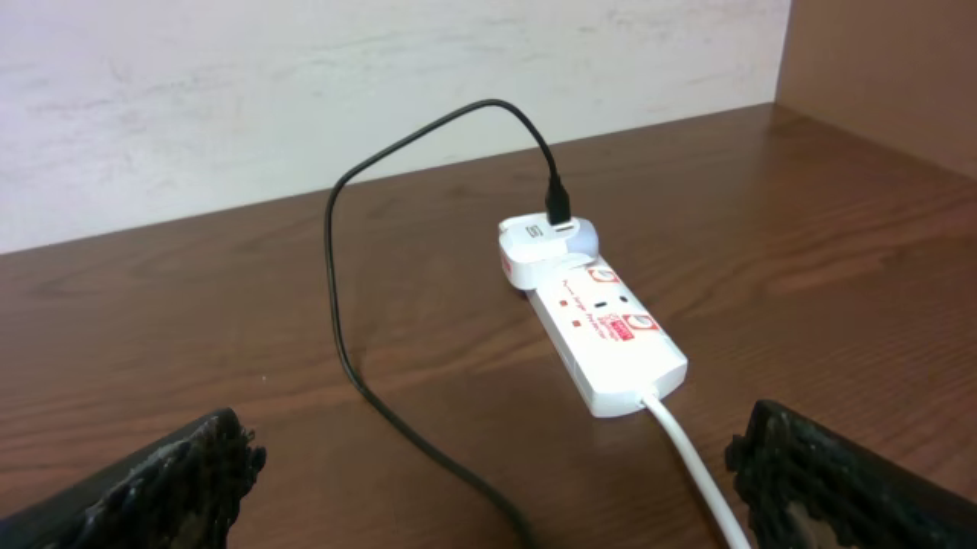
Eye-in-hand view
Operator: With x increasing toward the image's left edge, which of the thin black charger seen at (332,275) or the narrow white power strip seen at (612,319) has the smaller x? Format: JSON
Robot: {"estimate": "the narrow white power strip"}
Operator: When passing the narrow white power strip seen at (612,319) over to the thin black charger seen at (332,275), does the object travel rightward in the photo? Format: JSON
Robot: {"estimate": "no"}
